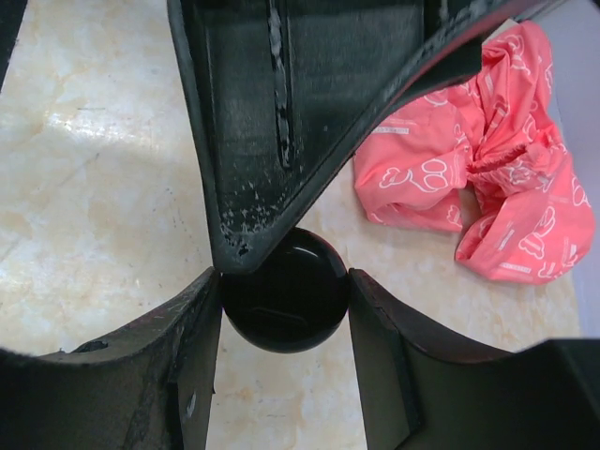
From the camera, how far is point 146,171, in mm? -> About 305 mm
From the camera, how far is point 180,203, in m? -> About 0.311 m
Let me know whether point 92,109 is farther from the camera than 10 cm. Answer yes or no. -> Yes
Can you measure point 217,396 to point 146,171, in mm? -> About 192 mm
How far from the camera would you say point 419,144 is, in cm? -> About 36.8 cm
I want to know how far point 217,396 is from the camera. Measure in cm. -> About 29.0 cm
